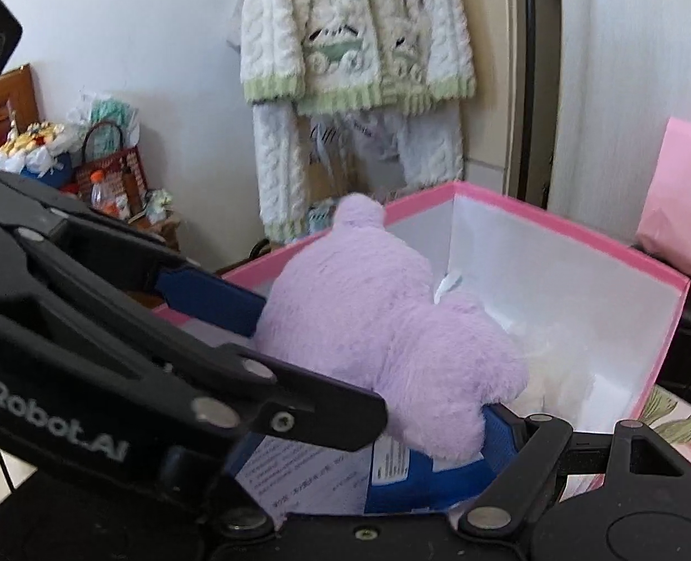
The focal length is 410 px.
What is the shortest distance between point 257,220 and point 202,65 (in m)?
0.633

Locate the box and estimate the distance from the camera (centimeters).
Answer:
(570,234), 26.1 centimeters

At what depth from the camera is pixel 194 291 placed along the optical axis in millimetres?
153

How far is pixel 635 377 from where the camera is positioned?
0.799 feet

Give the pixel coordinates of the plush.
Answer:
(381, 323)

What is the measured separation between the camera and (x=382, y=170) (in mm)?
1397

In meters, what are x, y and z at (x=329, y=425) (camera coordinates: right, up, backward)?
(-0.004, -0.036, -0.099)

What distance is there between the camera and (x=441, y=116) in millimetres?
1034

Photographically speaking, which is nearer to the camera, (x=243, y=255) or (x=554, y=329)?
(x=554, y=329)

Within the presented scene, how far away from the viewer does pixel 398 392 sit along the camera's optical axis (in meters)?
0.120

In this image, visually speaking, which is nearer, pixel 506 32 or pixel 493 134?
pixel 506 32

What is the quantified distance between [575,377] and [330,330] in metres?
0.193

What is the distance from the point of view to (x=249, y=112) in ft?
4.449

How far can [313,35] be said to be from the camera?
0.740 meters

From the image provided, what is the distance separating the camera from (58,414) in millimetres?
45

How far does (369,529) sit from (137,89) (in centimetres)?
139.1

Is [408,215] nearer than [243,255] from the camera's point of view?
Yes

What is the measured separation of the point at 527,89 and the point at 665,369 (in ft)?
1.826

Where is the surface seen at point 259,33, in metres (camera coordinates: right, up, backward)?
(-0.172, 0.489, -0.701)
